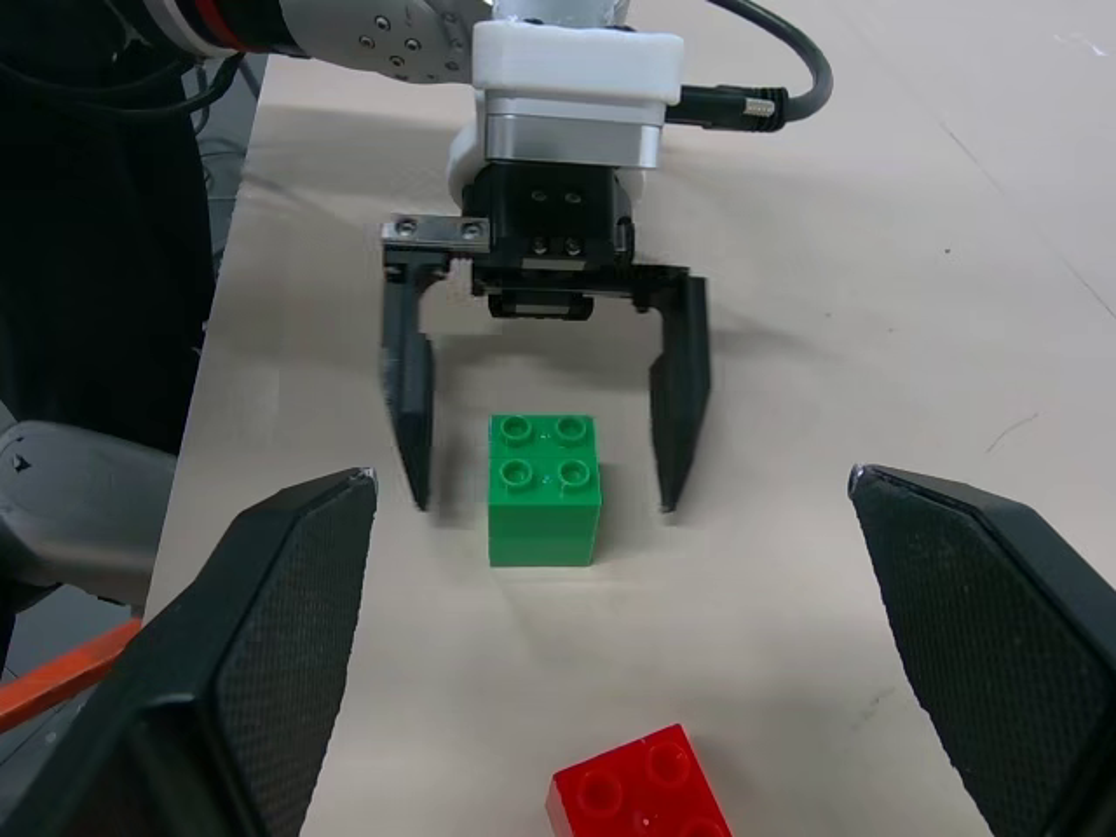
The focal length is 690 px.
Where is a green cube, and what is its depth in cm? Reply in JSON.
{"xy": [544, 487], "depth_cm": 18.6}
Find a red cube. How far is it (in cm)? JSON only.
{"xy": [646, 796], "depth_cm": 14.0}
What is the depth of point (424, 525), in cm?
21.3
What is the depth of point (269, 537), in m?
0.071
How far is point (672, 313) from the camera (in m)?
0.218
